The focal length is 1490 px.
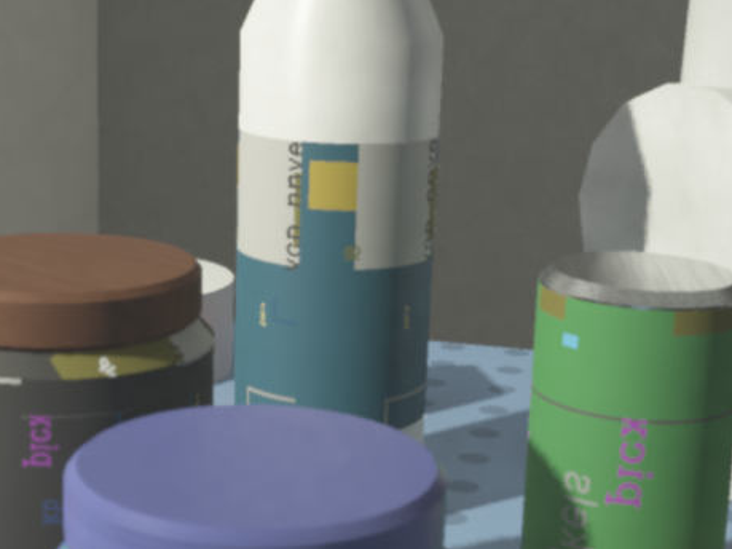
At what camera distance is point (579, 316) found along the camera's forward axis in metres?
0.45

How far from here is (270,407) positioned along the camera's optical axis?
291mm

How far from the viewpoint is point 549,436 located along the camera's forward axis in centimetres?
47.0

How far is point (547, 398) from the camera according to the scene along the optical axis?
46.9 cm

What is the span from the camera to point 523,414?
2.366 feet

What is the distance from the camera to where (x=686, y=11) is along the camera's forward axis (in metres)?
2.84

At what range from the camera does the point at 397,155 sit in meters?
0.54

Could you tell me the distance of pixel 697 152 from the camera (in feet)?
1.98

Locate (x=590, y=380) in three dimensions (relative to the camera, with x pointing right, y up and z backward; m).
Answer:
(0.068, -0.032, -0.454)

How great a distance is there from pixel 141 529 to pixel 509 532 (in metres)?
0.36

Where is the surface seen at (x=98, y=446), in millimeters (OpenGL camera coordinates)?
(-48, -31, -265)

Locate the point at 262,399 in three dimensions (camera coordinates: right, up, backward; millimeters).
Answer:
(-39, -47, -562)

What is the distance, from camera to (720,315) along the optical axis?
17.70 inches
